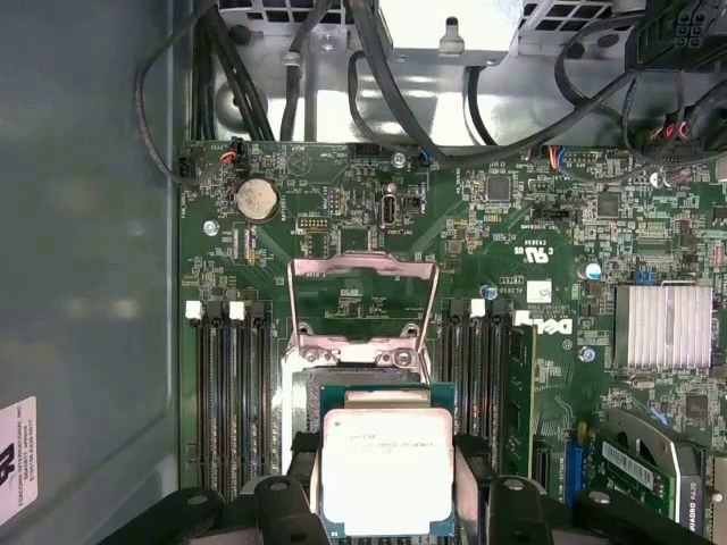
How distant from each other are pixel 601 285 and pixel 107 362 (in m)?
0.232

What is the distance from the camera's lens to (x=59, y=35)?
0.446 feet

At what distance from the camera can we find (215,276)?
0.756 feet

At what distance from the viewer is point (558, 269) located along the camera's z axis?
0.236 meters

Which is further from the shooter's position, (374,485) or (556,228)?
(556,228)

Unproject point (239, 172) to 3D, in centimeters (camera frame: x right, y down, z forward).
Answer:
(-6.3, -5.4, 22.9)

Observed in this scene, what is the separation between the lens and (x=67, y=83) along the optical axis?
5.52 inches

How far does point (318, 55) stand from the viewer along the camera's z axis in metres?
0.243

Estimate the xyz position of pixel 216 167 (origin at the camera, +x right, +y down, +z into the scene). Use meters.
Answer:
(-0.069, -0.052, 0.210)

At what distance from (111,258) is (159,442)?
0.320 feet

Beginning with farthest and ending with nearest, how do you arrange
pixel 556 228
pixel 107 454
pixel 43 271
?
1. pixel 556 228
2. pixel 107 454
3. pixel 43 271

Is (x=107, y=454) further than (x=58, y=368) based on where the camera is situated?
Yes

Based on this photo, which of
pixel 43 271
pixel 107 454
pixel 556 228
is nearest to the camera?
pixel 43 271

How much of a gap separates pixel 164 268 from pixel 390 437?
141mm

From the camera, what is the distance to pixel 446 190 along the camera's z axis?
233 mm

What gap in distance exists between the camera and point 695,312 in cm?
22.8

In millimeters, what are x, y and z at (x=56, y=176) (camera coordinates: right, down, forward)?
(-94, -31, 136)

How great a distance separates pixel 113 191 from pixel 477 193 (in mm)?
168

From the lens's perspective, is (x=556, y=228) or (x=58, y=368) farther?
(x=556, y=228)

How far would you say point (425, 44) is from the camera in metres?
0.148

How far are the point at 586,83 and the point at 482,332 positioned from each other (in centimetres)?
15.0

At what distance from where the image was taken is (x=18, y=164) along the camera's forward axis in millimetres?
120

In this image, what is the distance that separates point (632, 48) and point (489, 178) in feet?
0.264
